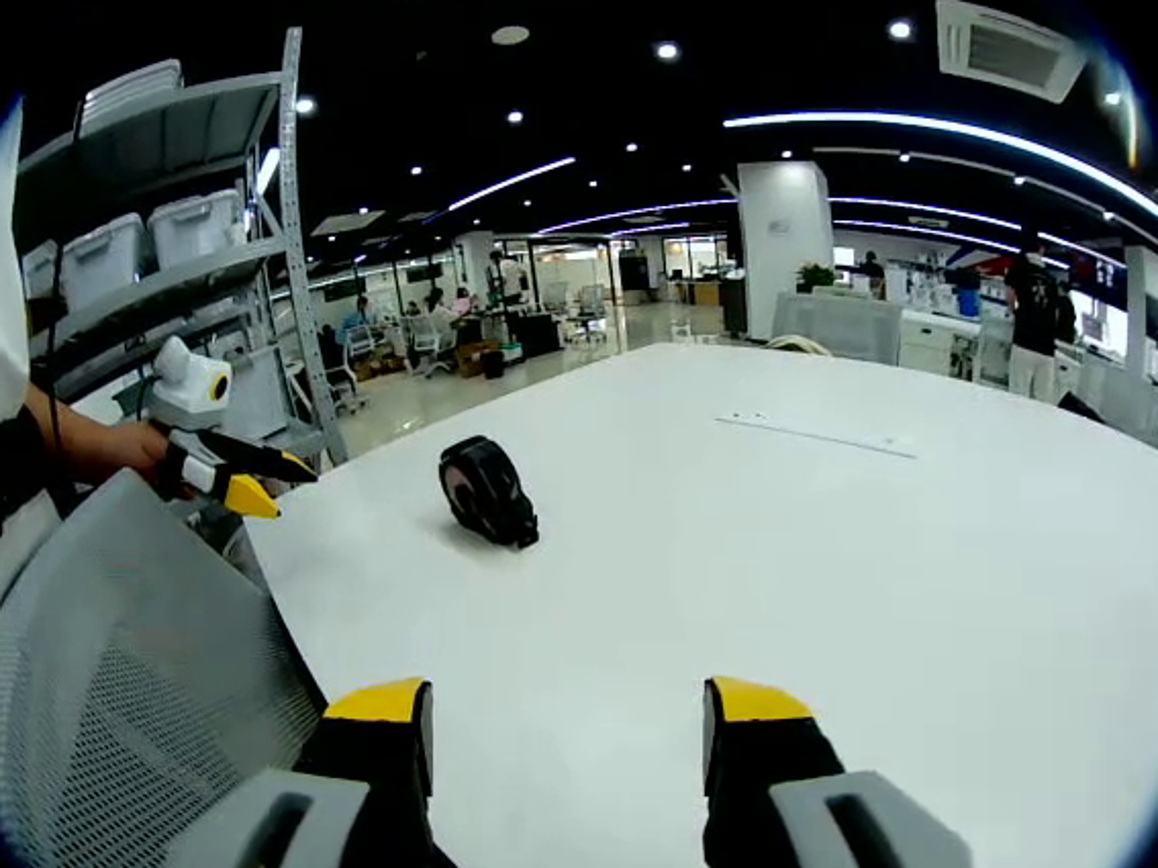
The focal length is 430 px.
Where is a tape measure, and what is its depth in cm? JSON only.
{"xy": [489, 489], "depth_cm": 36.0}
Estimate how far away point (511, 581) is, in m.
0.331
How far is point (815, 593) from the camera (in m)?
0.264
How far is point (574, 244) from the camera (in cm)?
509.9
